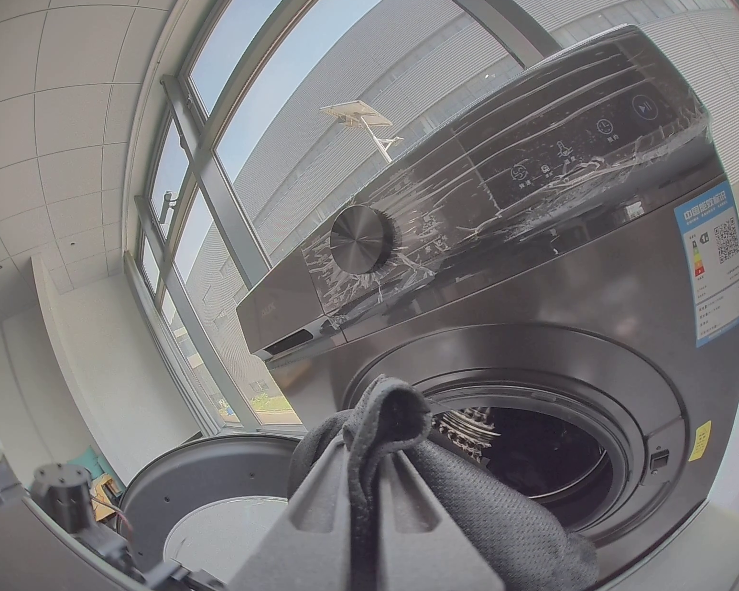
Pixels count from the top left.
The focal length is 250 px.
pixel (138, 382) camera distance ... 241.2 centimeters
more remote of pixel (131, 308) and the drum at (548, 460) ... pixel (131, 308)
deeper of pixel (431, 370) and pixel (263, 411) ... pixel (263, 411)
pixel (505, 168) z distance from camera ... 14.3 centimeters
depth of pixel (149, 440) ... 217.7 centimeters
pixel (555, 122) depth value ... 11.8 centimeters
